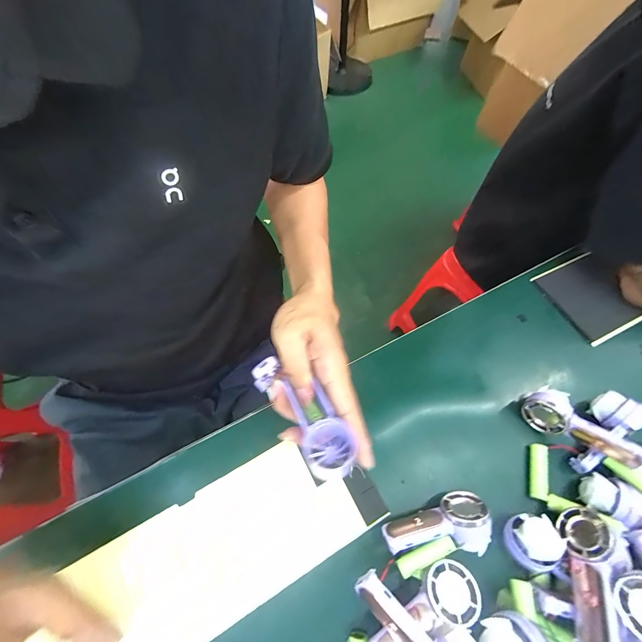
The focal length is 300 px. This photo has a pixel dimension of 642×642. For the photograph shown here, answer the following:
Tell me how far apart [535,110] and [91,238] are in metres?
0.739

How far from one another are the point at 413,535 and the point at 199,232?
32.4 centimetres

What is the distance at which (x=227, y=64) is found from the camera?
0.623 feet

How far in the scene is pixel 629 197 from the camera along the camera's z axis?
37.6 cm

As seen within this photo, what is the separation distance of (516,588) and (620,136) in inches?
20.23

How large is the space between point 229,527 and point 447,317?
35.2 cm

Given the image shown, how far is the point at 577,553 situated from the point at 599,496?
61 mm

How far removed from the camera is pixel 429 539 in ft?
0.812

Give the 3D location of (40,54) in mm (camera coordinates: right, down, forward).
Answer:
(-111, -105, 117)

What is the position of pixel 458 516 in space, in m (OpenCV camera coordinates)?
(0.117, 0.167, 0.253)

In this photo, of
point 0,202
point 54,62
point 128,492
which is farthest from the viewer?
point 128,492

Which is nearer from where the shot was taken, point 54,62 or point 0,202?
point 54,62

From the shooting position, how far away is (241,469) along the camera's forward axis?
0.994ft

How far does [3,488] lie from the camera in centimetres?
89.8

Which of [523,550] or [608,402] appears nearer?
[523,550]

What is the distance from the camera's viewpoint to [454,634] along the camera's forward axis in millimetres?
204

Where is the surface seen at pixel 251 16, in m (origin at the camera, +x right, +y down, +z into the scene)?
(-0.042, -0.186, 0.181)

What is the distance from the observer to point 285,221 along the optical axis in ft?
1.241

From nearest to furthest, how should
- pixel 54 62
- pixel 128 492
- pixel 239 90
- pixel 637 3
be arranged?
pixel 54 62, pixel 239 90, pixel 128 492, pixel 637 3

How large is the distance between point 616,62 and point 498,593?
630 mm

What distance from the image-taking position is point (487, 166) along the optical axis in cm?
223.7

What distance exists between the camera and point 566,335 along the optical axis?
1.217 feet

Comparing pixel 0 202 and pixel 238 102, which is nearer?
pixel 0 202
